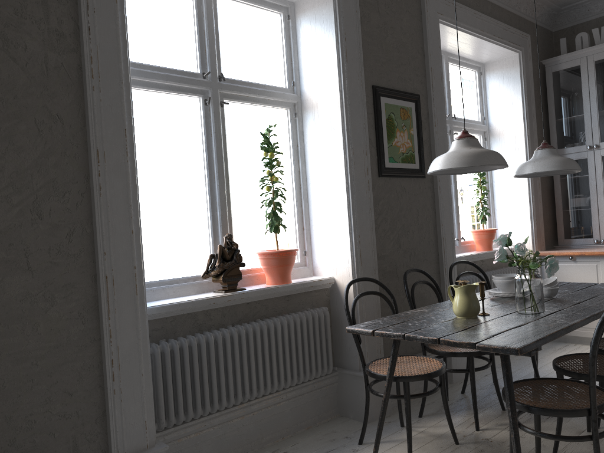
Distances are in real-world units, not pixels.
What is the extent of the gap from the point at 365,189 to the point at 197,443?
1.77 m

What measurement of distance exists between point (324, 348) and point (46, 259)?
1.72 m

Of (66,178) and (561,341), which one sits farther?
(561,341)

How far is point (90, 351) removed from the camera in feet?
7.15

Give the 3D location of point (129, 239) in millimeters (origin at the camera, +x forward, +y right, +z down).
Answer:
(2286, -854, 55)

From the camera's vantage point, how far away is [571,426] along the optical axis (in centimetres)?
297

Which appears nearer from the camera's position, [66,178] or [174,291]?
[66,178]

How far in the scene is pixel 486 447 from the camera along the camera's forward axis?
9.12ft

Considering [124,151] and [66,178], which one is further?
[124,151]

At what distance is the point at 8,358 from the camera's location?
6.47 ft

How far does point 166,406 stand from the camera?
8.38ft

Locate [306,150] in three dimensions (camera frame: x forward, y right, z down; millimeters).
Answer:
(3531, -123, -512)

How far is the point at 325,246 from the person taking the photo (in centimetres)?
344

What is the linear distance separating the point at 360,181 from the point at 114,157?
1.56 metres

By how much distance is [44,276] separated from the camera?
2072mm

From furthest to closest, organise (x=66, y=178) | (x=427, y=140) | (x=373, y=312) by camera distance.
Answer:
(x=427, y=140) > (x=373, y=312) > (x=66, y=178)

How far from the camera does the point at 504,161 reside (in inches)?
94.9

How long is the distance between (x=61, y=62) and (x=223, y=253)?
1239mm

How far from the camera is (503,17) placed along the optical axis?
4.84 metres

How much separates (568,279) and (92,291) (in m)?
4.12

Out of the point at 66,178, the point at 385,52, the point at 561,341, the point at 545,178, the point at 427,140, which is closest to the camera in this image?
the point at 66,178

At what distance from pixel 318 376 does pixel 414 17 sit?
2.66 m

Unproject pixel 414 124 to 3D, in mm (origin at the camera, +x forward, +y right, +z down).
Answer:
(3791, 652, -743)
